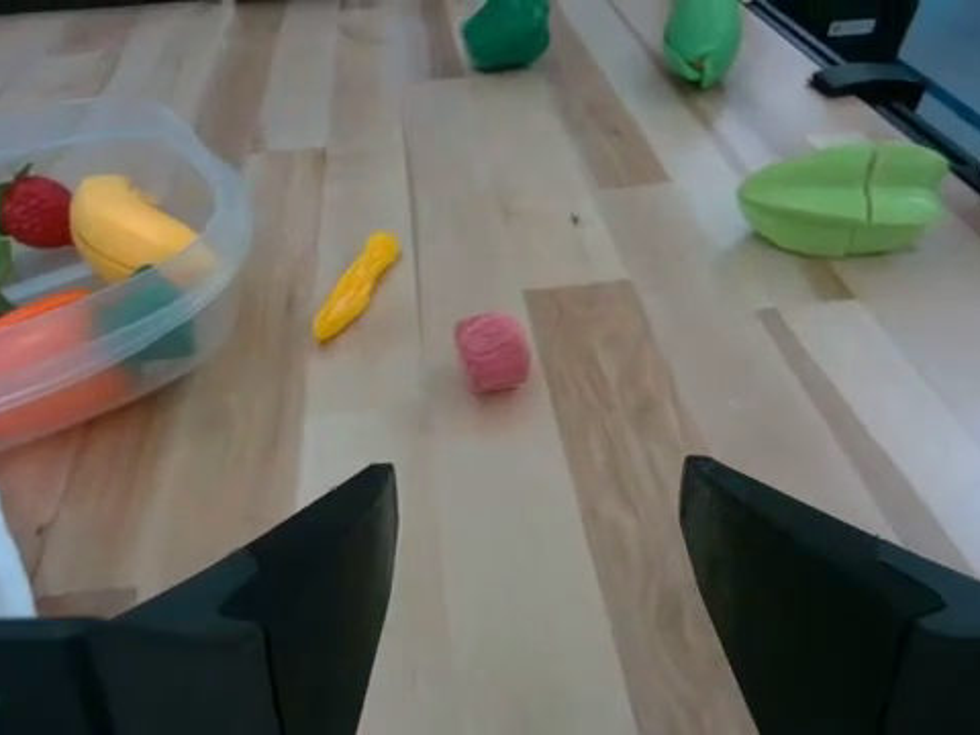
Which direction, left or right, would the orange carrot at pixel (9, 358) travel in this view if relocated to the gripper's other side?
A: right
B: left
Answer: A
Is there more horizontal room between the orange carrot at pixel (9, 358) and the right edge of the photo than between it and the left edge?
A: no
B: yes
Answer: B
Moving your eyes downward from the top of the picture, which do you hit first: the orange carrot at pixel (9, 358) or the banana at pixel (131, 225)?
A: the orange carrot
B: the banana
Answer: B
